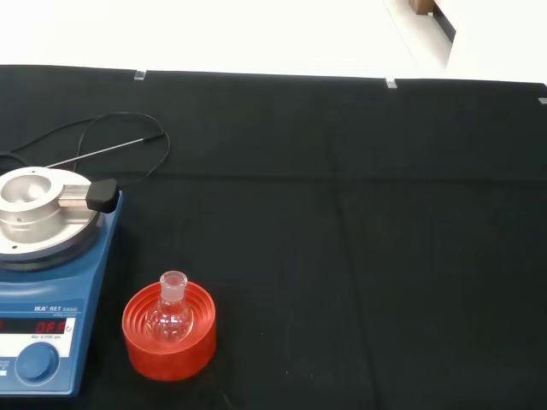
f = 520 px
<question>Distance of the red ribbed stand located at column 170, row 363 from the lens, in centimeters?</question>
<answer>52 cm.</answer>
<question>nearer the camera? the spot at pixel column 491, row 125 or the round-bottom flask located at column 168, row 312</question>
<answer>The round-bottom flask located at column 168, row 312.</answer>
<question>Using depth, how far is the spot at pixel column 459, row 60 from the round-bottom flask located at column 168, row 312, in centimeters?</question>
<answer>129 cm.</answer>
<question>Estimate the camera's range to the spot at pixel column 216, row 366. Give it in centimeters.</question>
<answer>56 cm.</answer>
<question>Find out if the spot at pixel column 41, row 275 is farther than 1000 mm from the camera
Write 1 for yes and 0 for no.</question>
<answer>0</answer>
